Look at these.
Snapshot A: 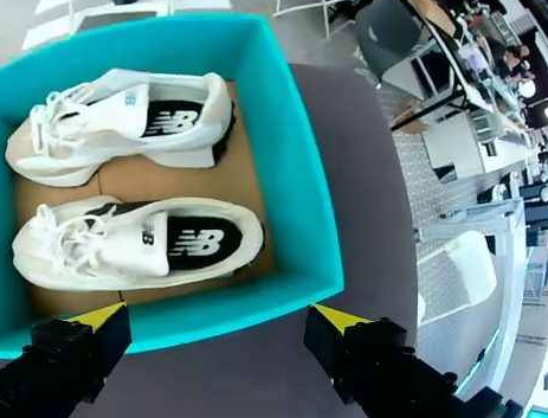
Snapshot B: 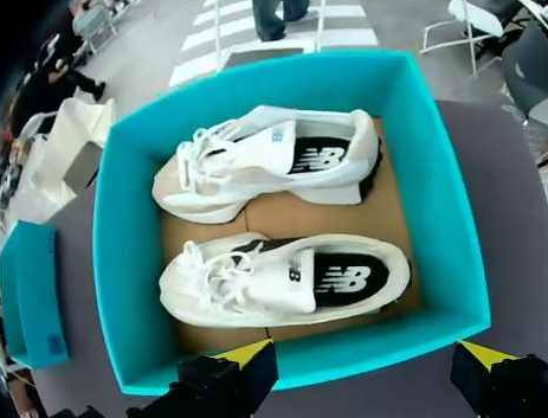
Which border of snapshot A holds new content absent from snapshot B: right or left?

Right.

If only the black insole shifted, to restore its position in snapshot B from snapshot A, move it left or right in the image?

Right.

